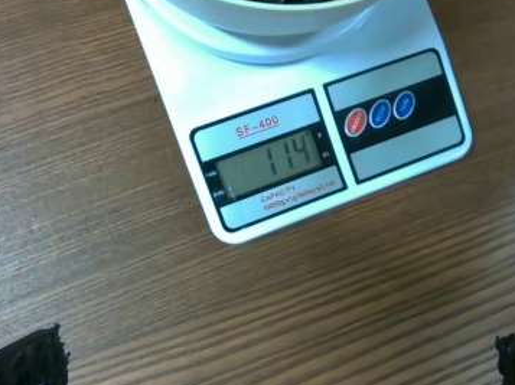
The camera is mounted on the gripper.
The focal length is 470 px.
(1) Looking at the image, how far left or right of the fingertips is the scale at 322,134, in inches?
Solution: 0.6 in right
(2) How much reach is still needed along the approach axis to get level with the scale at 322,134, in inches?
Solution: About 6.3 in
